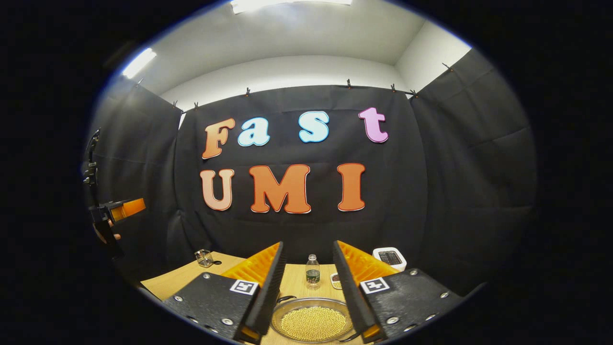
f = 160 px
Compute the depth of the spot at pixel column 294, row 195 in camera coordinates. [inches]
Looks like 31.8 inches.
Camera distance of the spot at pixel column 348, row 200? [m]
Approximately 0.797 metres.
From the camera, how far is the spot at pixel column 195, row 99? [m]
Its depth is about 1.019 metres.
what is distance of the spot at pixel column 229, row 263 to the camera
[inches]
Roughly 26.4 inches.
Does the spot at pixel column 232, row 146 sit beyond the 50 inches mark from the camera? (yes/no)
no
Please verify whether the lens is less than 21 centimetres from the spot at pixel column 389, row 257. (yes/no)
no
